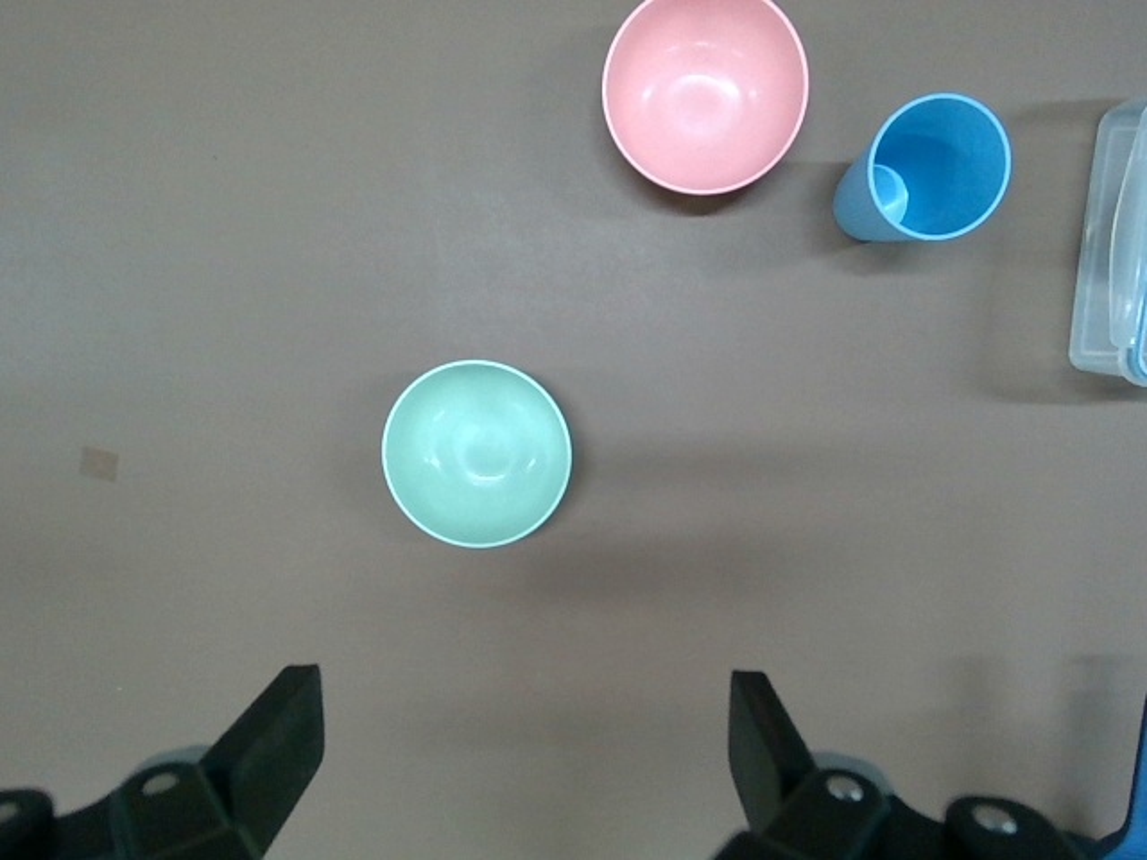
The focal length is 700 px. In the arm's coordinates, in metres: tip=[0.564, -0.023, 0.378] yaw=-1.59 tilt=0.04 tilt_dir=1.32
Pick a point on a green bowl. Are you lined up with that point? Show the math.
Green bowl: at (475, 438)
Going straight down, the gripper lands at: (579, 456)
Error right in the image ≈ -0.078 m
Error up in the image ≈ 0.017 m
Image right, in the arm's axes = (cos(yaw), sin(yaw)) = (cos(-1.59), sin(-1.59)) = (-0.019, -1.000)
Image up, in the arm's axes = (-sin(yaw), cos(yaw)) = (1.000, -0.019)
Move = error right * image right + error up * image up = -0.078 * (-0.019, -1.000) + 0.017 * (1.000, -0.019) = (0.018, 0.078) m
Goal = tip + move = (0.564, -0.023) + (0.018, 0.078) = (0.582, 0.055) m
Distance to move = sqrt(0.018^2 + 0.078^2) = 0.080 m
Lined up (within 0.02 m)? 0.080 >= 0.02, so no
